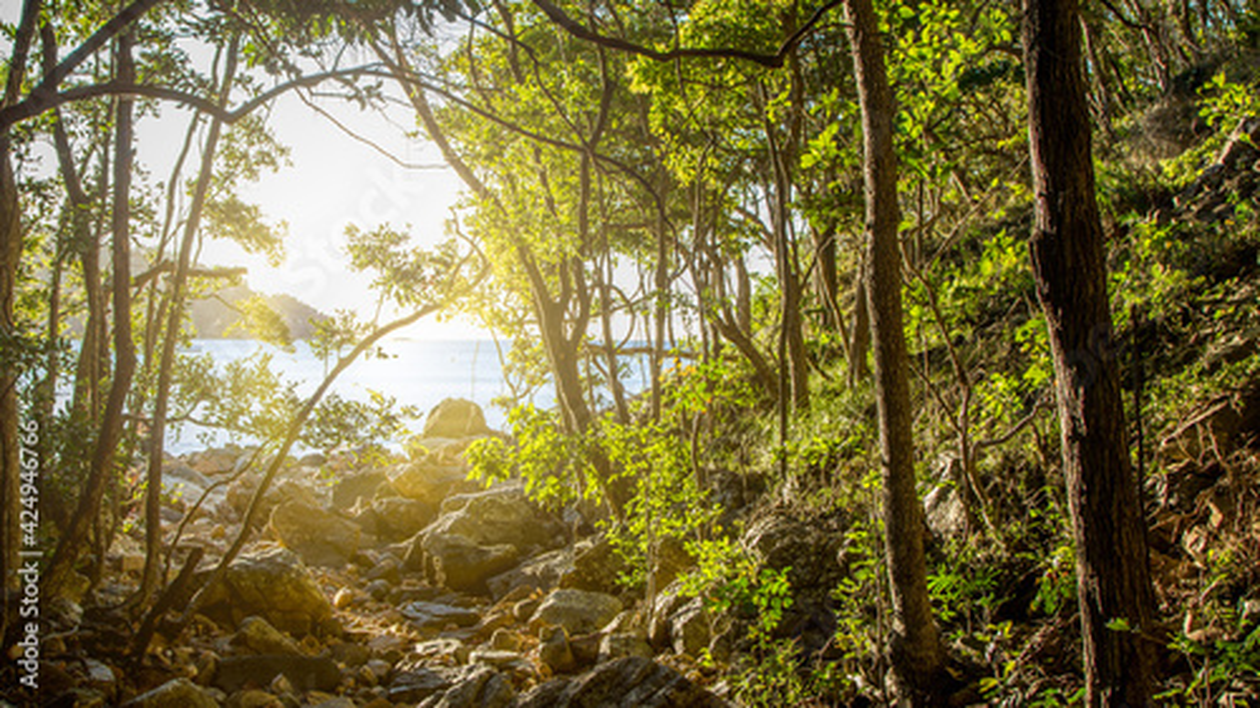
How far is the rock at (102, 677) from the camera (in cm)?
547.7
